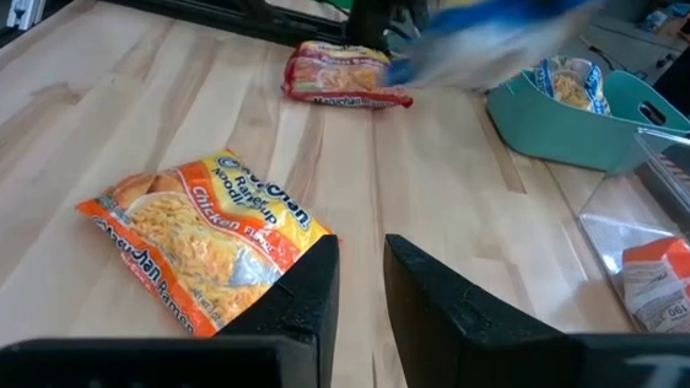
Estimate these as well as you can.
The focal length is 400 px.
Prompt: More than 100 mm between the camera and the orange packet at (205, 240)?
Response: yes

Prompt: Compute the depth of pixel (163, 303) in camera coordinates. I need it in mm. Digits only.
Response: 237

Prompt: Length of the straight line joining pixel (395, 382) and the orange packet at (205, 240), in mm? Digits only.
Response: 143

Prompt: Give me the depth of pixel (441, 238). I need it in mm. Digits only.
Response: 341

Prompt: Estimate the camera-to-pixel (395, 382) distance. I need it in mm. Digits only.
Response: 244

